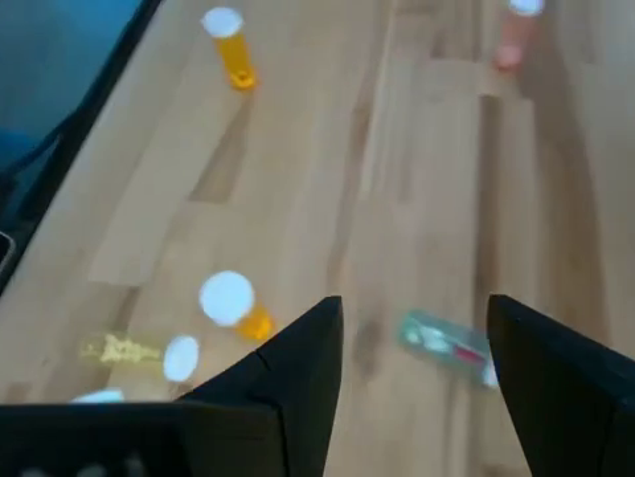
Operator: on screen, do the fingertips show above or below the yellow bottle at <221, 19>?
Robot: below
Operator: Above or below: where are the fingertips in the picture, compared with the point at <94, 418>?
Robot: above
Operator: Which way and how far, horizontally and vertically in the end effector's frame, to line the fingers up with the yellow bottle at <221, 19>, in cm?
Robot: left: 13 cm, up: 10 cm
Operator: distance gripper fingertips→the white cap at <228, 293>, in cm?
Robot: around 15 cm
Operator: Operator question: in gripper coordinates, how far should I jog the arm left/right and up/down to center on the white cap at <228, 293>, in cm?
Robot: left: 9 cm, down: 5 cm
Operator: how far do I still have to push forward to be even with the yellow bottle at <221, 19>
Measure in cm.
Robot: around 26 cm
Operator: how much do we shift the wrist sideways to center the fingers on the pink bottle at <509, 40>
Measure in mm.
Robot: right: 96 mm
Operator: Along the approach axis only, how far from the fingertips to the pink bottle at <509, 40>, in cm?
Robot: around 30 cm
